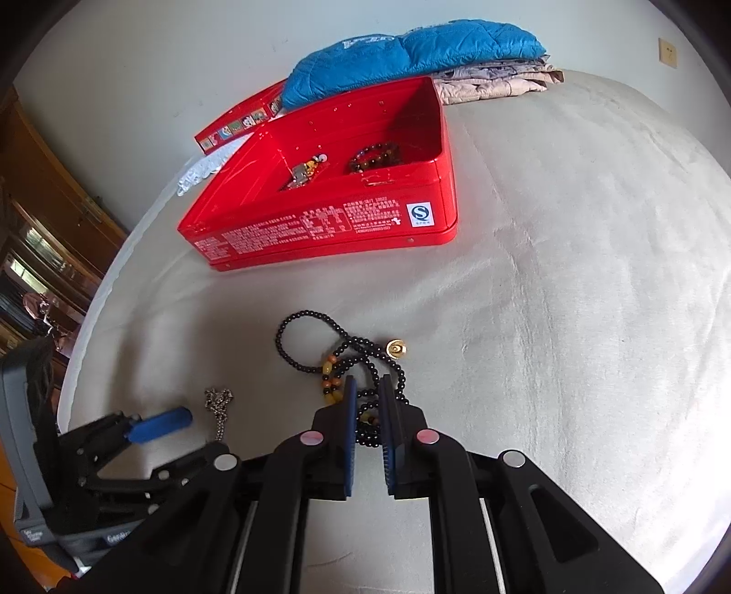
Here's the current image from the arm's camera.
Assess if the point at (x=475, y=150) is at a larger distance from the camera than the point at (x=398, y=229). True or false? true
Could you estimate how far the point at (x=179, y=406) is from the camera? 19.5 centimetres
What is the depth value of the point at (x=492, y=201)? 19.6 centimetres
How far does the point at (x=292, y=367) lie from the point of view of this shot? 17.9 centimetres
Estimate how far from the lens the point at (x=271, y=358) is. 18.8 centimetres
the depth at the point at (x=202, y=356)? 21.4 centimetres
